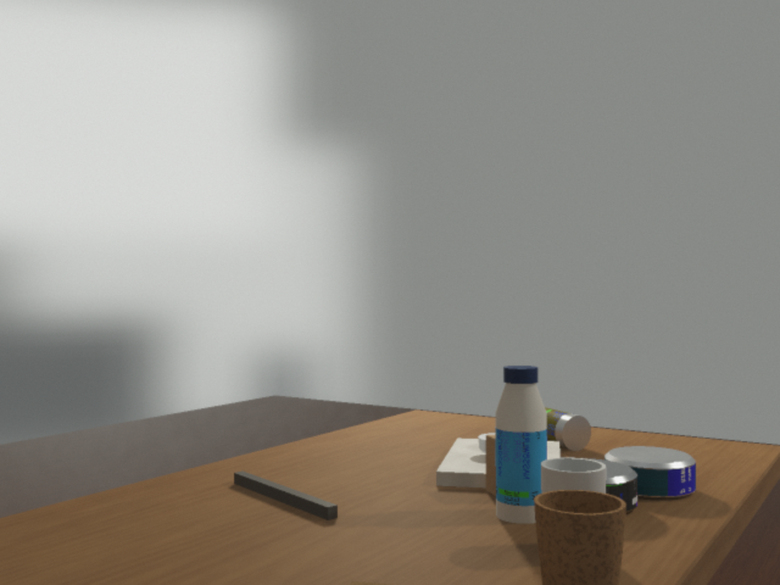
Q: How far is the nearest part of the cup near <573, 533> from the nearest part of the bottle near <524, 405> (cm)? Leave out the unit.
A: 14
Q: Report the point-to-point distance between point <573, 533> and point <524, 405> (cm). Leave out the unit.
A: 21
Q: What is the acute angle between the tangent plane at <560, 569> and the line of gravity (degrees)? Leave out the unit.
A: 6
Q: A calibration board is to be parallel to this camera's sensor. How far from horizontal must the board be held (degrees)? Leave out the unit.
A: 89
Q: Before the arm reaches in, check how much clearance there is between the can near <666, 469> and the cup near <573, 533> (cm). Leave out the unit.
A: 24
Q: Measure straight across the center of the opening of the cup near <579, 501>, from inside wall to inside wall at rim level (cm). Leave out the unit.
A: 5
